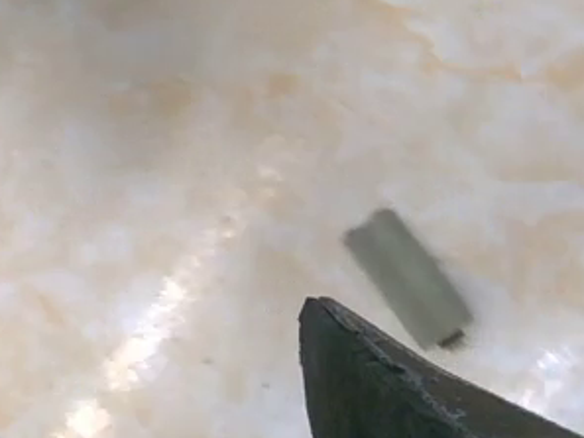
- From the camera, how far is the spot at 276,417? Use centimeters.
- 37.4 cm from the camera.
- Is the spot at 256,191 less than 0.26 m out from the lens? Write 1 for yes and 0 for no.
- 0
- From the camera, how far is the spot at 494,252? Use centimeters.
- It's roughly 36.6 cm from the lens.
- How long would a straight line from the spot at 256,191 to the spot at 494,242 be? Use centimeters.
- About 9.7 cm.
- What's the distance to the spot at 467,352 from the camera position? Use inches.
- The camera is 14.5 in from the spot at 467,352.
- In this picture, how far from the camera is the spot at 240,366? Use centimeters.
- That's 37.4 cm.
